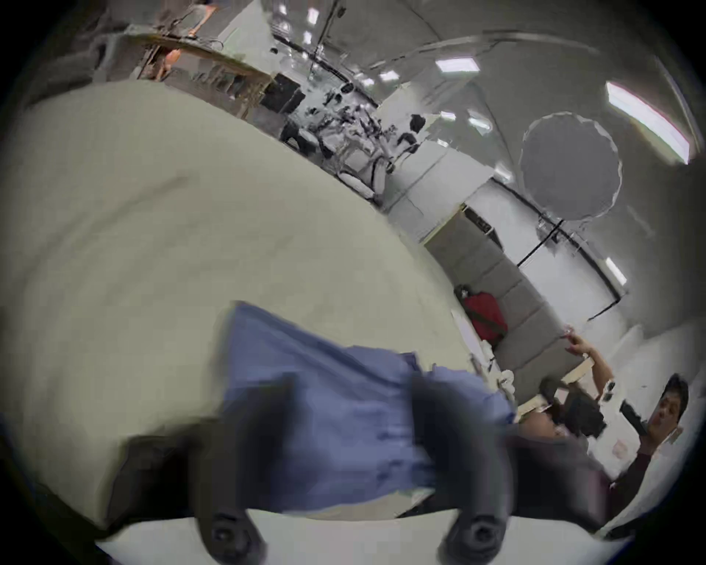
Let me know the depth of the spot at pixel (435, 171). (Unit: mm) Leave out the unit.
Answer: 2997
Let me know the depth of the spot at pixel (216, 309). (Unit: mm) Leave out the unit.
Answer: 165
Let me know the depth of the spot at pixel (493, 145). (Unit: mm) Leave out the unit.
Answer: 5808
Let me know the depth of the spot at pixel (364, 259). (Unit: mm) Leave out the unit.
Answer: 487
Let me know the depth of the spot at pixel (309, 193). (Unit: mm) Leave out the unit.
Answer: 550
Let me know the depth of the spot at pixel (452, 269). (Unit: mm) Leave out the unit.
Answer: 1131
